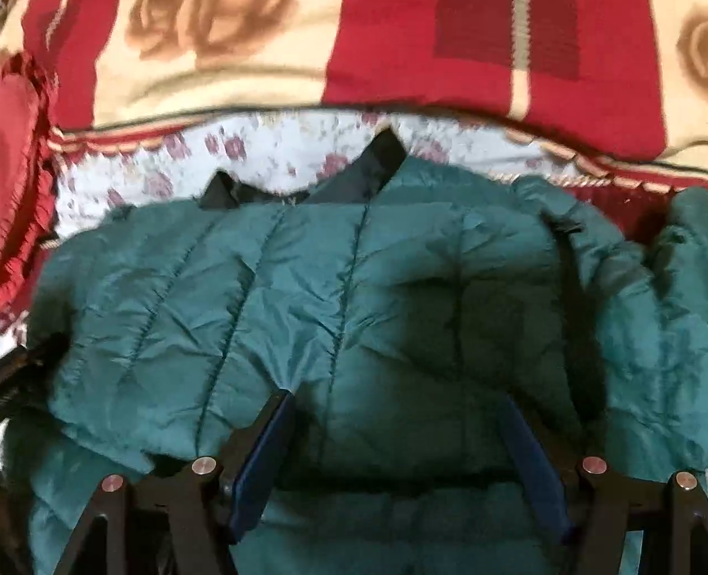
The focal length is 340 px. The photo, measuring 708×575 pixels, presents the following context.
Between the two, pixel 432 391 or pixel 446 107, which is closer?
pixel 432 391

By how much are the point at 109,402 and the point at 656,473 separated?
0.745 ft

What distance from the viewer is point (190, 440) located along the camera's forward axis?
108 millimetres

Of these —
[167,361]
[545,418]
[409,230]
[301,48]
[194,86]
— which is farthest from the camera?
[194,86]

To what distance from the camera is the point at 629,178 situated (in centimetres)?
21.0

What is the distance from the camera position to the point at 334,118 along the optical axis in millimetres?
248

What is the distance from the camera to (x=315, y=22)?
0.21 meters

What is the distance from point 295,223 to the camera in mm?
178

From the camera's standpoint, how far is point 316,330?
0.14m

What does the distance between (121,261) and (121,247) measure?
1.9 cm

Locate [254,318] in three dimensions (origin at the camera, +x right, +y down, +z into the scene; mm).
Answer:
(-41, 12, 138)

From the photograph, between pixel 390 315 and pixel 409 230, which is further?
pixel 409 230

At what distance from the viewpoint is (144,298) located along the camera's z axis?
15.3 cm

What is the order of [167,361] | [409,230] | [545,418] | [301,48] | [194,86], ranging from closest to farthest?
[545,418]
[167,361]
[409,230]
[301,48]
[194,86]

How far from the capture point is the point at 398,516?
97mm

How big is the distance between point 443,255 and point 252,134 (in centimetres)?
20.9

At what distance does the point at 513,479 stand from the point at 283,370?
0.09 m

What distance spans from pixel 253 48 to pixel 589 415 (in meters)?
0.32

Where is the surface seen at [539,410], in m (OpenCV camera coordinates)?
(0.064, 0.043, 0.102)

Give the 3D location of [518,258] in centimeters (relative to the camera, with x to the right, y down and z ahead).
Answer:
(7.0, -1.3, 13.5)

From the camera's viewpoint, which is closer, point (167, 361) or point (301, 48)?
point (167, 361)

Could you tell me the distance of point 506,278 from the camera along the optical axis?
0.431 ft

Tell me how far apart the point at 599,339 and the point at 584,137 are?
6.82 inches
